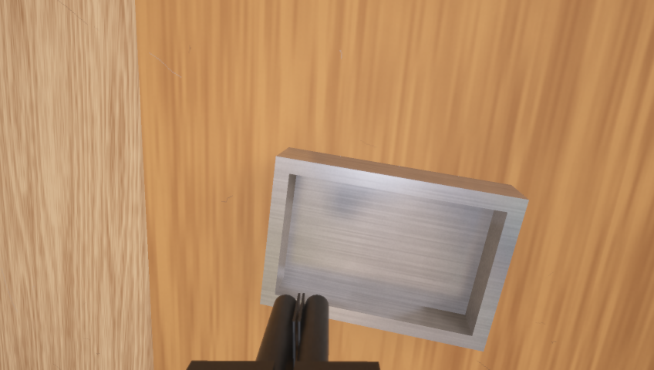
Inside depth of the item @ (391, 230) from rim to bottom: 1.7 centimetres
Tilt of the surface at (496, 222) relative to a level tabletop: 90 degrees
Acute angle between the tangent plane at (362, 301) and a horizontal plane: 90 degrees
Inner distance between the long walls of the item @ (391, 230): 6.0 centimetres
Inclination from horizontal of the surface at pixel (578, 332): 0 degrees
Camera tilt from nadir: 17 degrees
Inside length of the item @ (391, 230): 9.2 centimetres
